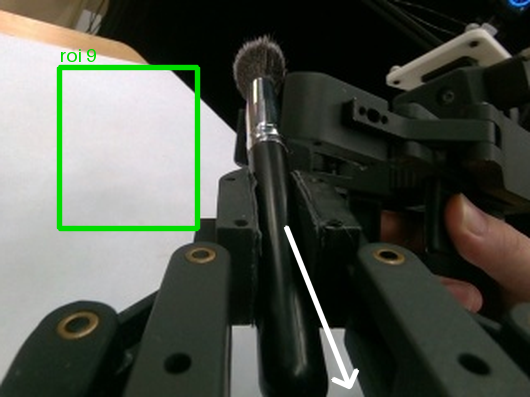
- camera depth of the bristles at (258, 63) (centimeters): 16.5
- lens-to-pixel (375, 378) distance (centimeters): 6.7
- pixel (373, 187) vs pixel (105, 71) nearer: pixel (373, 187)
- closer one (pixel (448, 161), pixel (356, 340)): pixel (356, 340)
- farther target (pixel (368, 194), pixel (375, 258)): pixel (368, 194)
